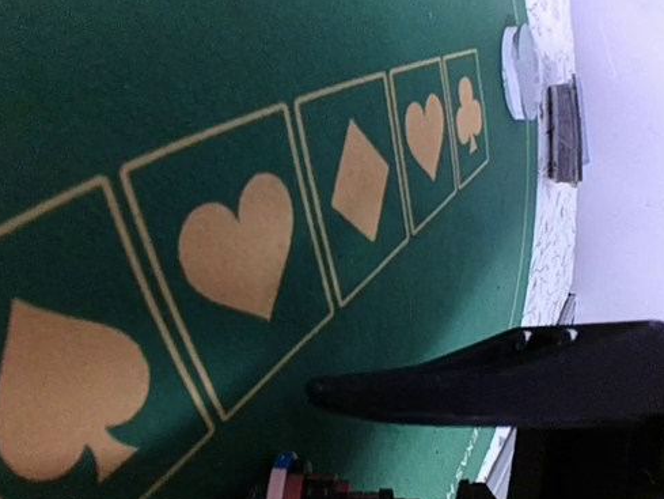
Can you tell how far the point at (x=349, y=401) is from the camera? Reply in plain English.
Answer: About 3.6 inches from the camera.
camera to the point at (x=444, y=131) distance pls
Reply in plain English.
Answer: Roughly 6.6 inches.
From the camera's point of view, is the point at (x=84, y=310) more than 6 inches away? True or false?
Answer: False.
Of the point at (x=374, y=460) and the point at (x=615, y=242), which sits deeper in the scene? Reply in plain English.
Answer: The point at (x=615, y=242) is the more distant one.
Estimate depth: the point at (x=160, y=211). Reply in plain English.
Answer: About 3.0 inches from the camera.
How far is the point at (x=326, y=216) from where the picture was taken? Reply in plain English.
Answer: That's 4.5 inches.
